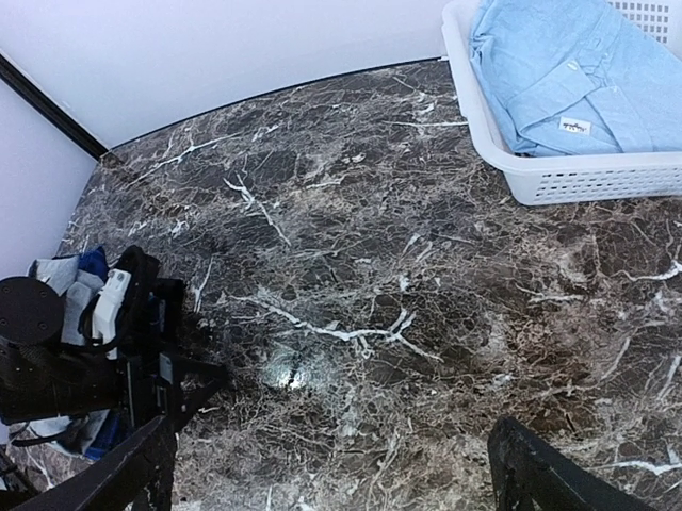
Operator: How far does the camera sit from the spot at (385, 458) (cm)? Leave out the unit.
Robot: 25.9
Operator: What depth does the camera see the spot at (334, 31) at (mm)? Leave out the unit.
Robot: 455
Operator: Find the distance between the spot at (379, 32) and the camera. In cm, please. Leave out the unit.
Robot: 44.7
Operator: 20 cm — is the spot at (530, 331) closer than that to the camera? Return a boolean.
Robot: false
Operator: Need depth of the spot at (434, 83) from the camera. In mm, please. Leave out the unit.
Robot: 419
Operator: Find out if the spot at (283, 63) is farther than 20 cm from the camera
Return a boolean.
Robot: true
